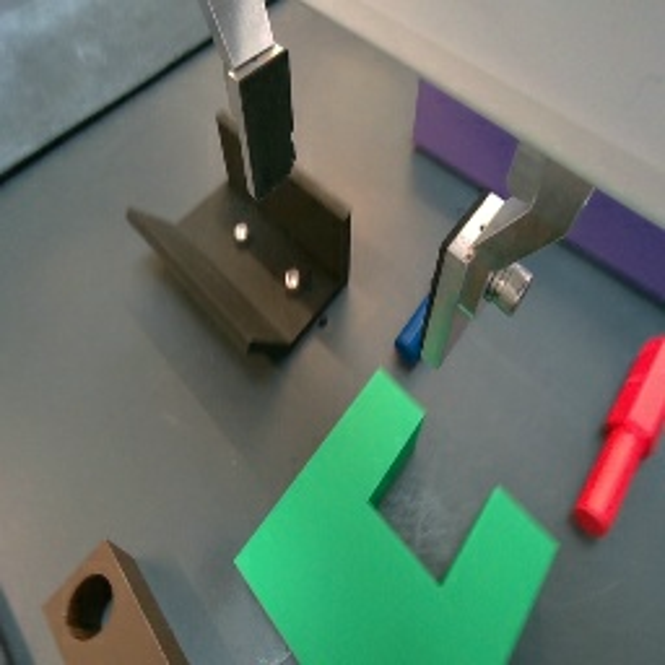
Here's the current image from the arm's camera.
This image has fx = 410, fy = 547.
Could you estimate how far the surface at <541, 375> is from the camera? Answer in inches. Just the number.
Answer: 9.6
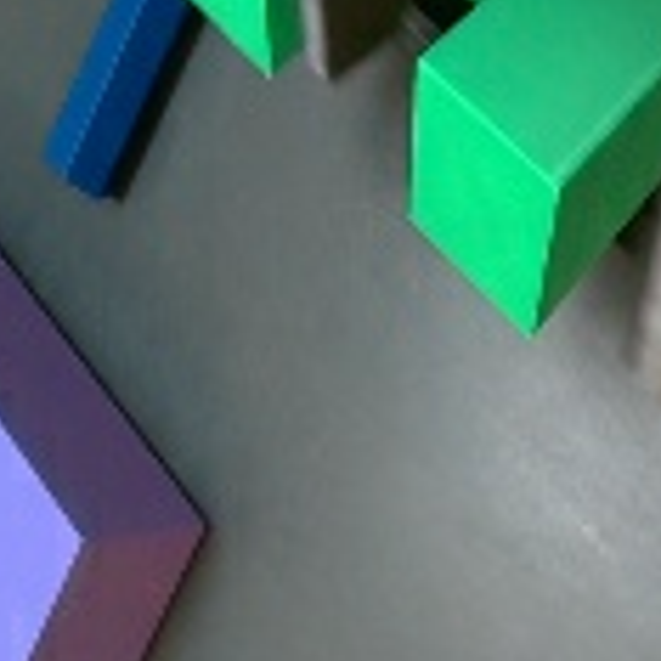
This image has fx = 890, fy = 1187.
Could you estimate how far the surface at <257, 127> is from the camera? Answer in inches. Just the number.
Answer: 10.8
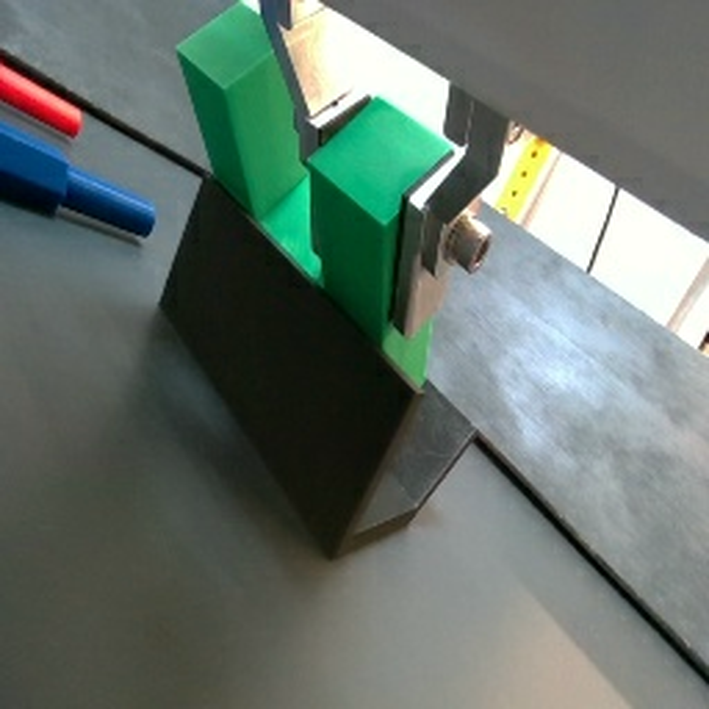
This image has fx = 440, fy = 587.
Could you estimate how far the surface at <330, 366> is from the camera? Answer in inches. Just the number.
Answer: 5.5
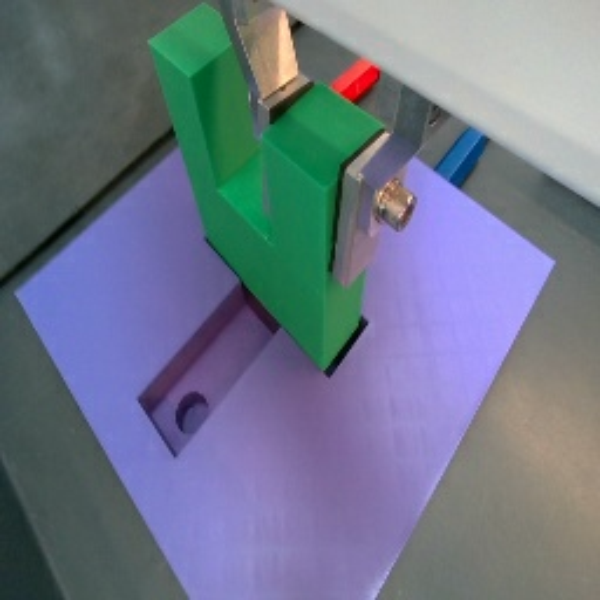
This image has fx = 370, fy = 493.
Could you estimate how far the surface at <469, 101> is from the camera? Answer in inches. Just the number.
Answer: 2.6
